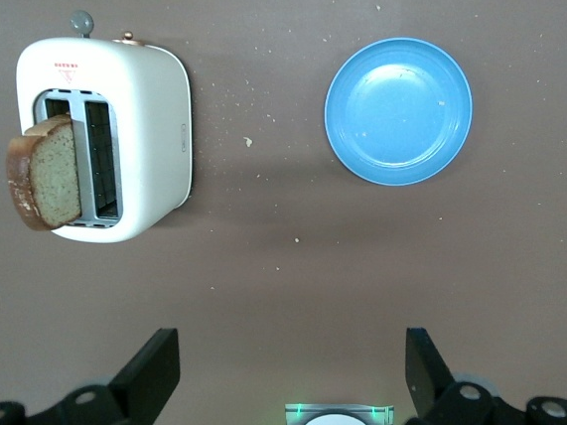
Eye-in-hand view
Prompt: Would cropping away the left half of this picture keep the toaster in view?
1. no
2. yes
Response: 1

Prompt: Do you agree or disagree: the gripper isn't to the right of the toaster in the wrist camera image.
1. agree
2. disagree
Response: 2

